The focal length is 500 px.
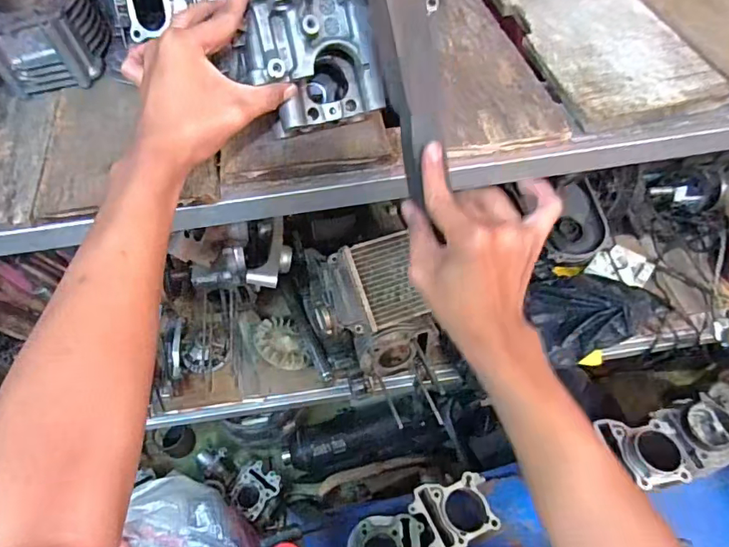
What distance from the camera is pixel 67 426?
245mm

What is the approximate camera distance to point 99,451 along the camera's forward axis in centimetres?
25.4

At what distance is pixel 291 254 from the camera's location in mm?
892

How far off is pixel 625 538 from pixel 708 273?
92.6 cm

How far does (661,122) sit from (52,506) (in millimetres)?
601

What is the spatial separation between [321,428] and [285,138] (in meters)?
0.973

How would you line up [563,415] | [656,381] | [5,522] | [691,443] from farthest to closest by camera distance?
1. [656,381]
2. [691,443]
3. [563,415]
4. [5,522]

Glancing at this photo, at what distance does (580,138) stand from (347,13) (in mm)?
272

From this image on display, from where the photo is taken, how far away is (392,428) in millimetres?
1301

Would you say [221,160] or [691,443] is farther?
[691,443]

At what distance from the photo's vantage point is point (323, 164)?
47.1cm

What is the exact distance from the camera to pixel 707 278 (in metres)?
1.068

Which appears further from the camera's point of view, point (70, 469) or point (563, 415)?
point (563, 415)

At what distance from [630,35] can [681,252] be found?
654 mm

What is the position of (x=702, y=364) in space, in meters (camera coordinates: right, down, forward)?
(0.866, 0.239, 1.393)

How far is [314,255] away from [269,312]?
204 mm

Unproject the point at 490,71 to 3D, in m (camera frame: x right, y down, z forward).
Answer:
(0.135, -0.222, 0.570)

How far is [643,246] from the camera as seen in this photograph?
111.5cm

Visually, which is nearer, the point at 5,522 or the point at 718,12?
the point at 5,522

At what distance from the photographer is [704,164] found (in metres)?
1.087

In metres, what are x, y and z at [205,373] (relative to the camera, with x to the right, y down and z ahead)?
(-0.307, 0.190, 0.915)

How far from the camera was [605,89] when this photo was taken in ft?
1.780

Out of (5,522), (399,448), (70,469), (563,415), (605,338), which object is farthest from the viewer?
(399,448)
